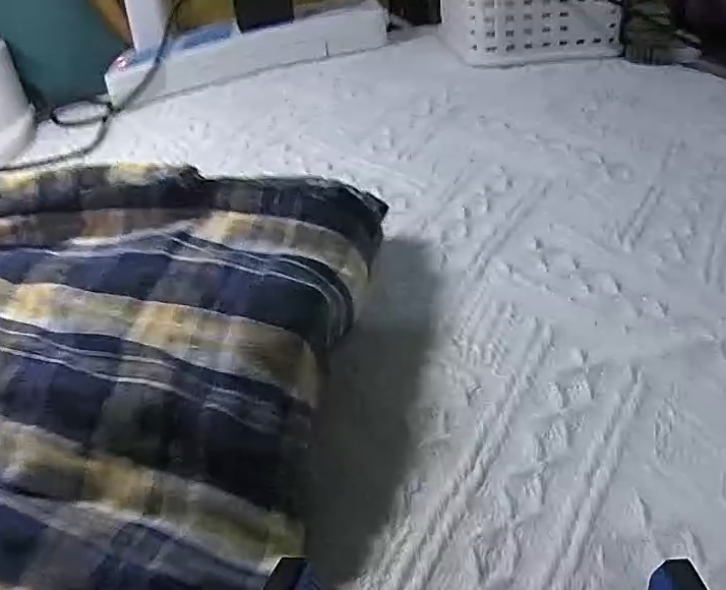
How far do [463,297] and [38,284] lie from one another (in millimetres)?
134

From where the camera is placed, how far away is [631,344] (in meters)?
0.173

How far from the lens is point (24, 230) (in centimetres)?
19.0

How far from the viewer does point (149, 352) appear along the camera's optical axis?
0.152 m

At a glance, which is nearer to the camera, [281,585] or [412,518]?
[281,585]

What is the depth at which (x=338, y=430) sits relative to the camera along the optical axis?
168mm

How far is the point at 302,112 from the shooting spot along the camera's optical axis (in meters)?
0.334

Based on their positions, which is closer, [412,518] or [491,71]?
[412,518]

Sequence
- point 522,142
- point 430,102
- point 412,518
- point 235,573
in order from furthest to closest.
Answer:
point 430,102, point 522,142, point 412,518, point 235,573

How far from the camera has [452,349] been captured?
184 millimetres

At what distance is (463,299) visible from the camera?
0.654 ft

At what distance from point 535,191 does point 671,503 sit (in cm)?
14.2

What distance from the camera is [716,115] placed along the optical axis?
0.918ft

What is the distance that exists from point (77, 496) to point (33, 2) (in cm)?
38.1

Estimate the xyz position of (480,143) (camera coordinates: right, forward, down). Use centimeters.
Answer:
(5.1, 27.6, -6.9)

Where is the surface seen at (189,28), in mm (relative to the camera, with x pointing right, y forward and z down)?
(-134, 425, -199)

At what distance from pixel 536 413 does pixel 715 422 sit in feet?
0.164

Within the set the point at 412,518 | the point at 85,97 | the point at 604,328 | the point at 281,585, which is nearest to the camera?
the point at 281,585

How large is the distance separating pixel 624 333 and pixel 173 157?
0.246 meters

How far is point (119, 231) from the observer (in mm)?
190

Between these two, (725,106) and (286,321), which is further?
(725,106)

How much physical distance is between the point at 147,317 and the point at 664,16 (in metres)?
0.329

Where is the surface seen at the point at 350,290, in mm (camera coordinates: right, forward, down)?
(-4, 181, -1)
